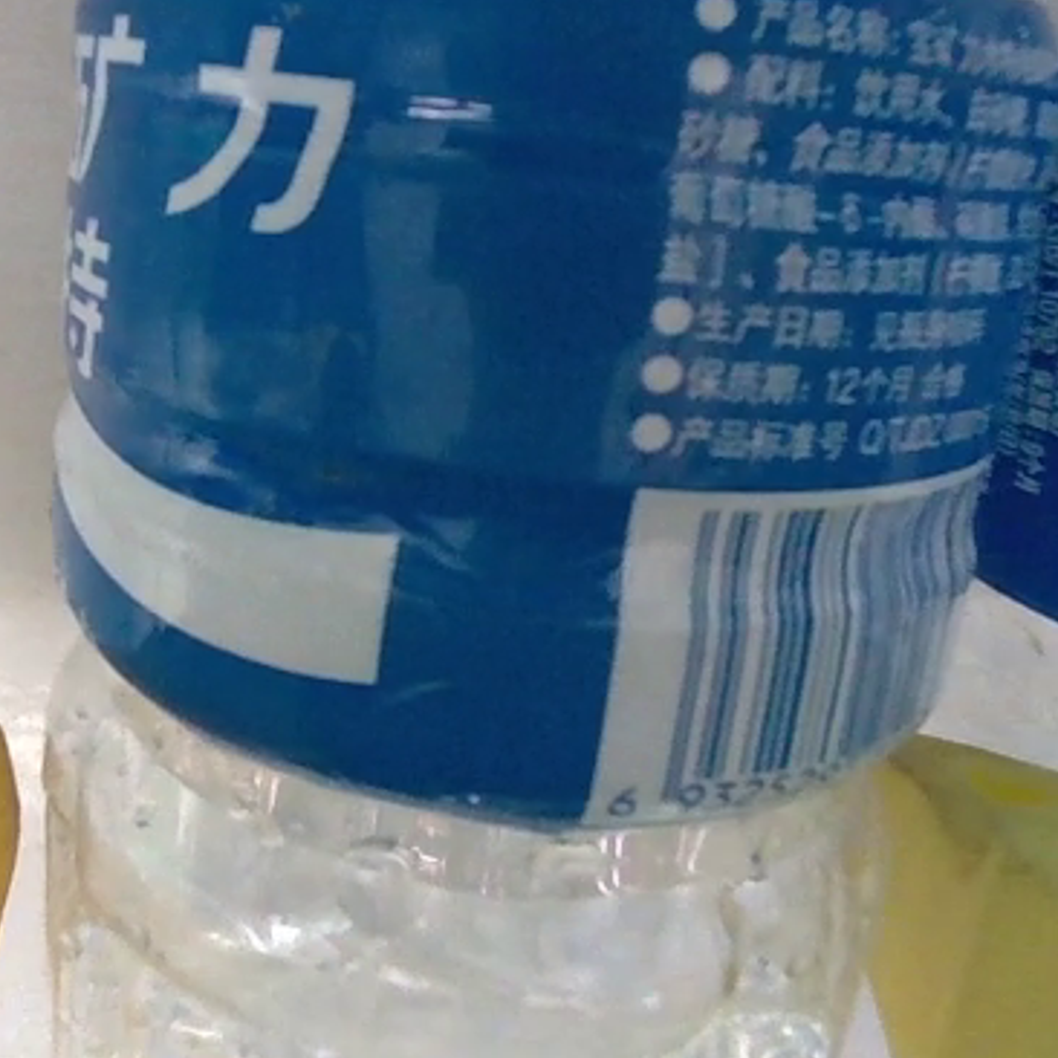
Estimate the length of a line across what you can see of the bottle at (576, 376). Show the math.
True span ≈ 5.5 cm
Edge pixels: (70, 359), (1000, 392)
Span in pixels = √((1000 - 70)² + (392 - 359)²) = 931 px
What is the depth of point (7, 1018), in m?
0.129
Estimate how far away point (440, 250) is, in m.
0.054
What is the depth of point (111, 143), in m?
0.066
